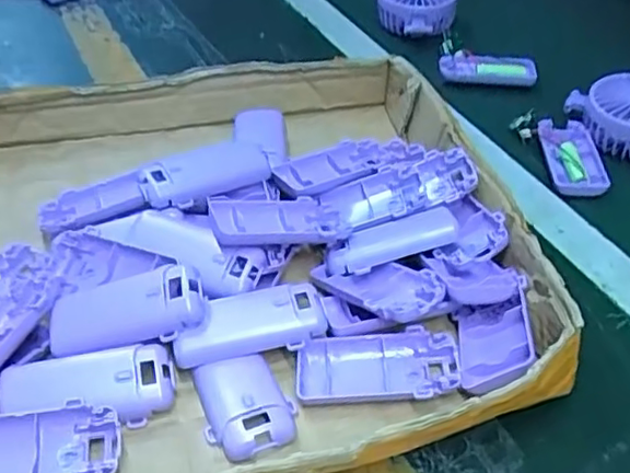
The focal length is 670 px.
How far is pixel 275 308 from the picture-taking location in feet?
1.359

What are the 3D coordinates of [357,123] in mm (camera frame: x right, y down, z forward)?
(40, -107, 643)

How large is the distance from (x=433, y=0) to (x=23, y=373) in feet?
1.919

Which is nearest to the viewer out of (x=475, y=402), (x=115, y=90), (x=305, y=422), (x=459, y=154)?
(x=475, y=402)

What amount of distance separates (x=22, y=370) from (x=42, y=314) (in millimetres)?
34

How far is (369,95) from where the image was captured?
63.0cm

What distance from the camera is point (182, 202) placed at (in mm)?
484

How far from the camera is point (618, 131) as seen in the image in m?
0.585

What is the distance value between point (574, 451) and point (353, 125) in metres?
0.364

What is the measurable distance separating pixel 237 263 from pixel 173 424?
0.111 m

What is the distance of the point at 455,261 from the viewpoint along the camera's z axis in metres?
0.447

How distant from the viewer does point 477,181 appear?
0.487 meters

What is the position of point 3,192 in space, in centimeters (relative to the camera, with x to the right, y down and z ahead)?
(-25.2, -3.6, 55.2)

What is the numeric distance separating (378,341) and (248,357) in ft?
0.262

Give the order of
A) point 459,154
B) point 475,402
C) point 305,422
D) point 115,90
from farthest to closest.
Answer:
point 115,90 → point 459,154 → point 305,422 → point 475,402

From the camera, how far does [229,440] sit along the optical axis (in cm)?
36.3

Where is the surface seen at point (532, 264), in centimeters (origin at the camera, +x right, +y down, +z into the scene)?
(13.6, 1.8, 42.0)

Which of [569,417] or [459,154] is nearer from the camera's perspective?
[569,417]

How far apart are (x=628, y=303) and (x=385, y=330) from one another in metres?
0.181

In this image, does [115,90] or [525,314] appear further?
[115,90]

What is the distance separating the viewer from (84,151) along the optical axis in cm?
58.0

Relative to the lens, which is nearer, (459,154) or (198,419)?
(198,419)

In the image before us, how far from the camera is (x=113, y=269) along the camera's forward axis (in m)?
0.439
